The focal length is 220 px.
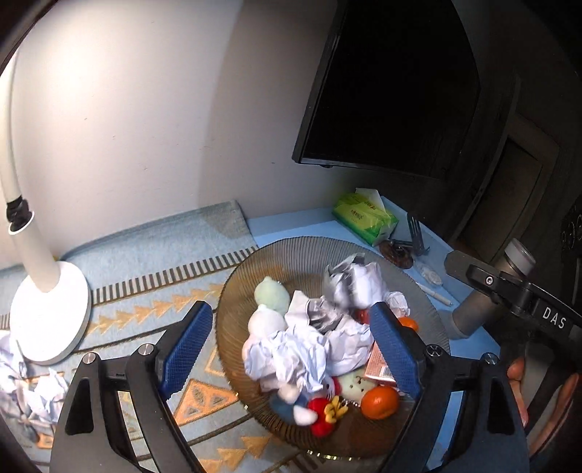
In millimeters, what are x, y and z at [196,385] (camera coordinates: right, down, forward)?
(-94, 144, 180)

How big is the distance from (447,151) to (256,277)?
2.387ft

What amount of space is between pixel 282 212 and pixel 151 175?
11.14 inches

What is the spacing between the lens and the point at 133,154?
0.23 metres

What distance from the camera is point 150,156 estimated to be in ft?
0.81

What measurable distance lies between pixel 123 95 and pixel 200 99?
106 mm

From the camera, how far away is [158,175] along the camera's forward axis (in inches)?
10.64

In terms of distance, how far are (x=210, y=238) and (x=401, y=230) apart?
1.417 feet

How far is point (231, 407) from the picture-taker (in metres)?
0.17

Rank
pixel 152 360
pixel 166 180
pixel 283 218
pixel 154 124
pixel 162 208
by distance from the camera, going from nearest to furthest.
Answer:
pixel 152 360, pixel 154 124, pixel 166 180, pixel 162 208, pixel 283 218

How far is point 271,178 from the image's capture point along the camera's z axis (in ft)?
1.32

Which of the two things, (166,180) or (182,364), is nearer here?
(182,364)

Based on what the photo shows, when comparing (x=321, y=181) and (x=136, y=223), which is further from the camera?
(x=321, y=181)

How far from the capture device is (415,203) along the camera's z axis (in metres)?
0.91

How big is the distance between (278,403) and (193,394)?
9.2 cm

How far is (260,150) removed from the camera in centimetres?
34.9

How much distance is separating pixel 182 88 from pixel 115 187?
0.532 feet

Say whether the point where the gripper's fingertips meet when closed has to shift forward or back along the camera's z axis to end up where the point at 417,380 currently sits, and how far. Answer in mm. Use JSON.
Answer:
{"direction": "back", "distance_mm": 74}

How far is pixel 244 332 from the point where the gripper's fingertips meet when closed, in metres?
0.09

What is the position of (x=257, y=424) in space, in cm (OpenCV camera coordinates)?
(-3.0, 17.7, 16.4)

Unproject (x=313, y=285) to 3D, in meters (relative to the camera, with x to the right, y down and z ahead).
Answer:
(0.032, 0.055, 0.290)

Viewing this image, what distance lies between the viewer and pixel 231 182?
0.36 meters

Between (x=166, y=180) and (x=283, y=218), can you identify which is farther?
(x=283, y=218)

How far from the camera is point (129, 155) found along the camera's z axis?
8.82 inches

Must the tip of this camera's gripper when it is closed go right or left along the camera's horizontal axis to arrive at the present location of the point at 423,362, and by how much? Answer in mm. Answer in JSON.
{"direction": "right", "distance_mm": 49}

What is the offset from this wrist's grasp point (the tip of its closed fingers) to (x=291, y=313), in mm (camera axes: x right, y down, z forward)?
(3, 35, 85)

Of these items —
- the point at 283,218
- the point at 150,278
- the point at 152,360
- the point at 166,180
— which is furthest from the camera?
the point at 283,218
